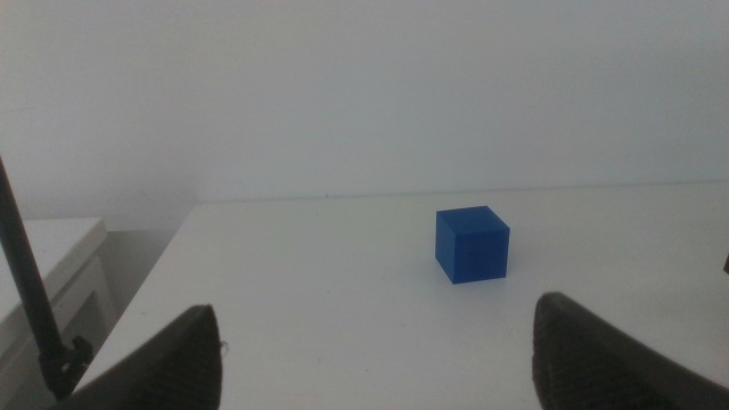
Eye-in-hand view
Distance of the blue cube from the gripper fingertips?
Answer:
Close to 341 mm.
